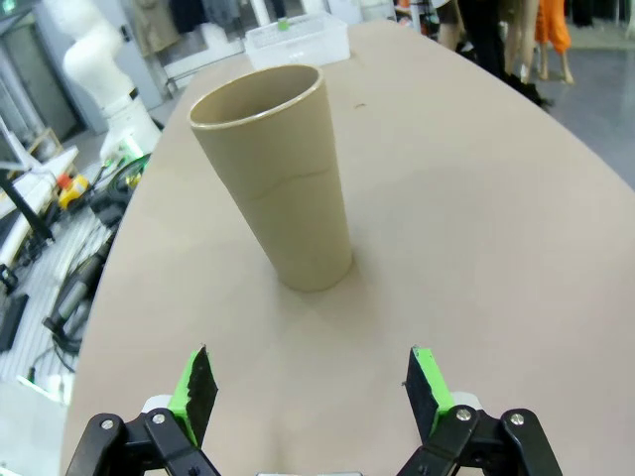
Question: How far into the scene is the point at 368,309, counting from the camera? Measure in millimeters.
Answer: 267 mm from the camera.

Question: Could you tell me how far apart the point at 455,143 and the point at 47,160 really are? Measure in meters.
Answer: Roughly 3.535 m in a straight line.

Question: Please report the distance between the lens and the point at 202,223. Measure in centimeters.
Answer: Estimated at 38.8 cm.

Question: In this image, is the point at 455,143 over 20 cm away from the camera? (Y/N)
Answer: Y

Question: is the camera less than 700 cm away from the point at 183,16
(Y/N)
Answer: Y

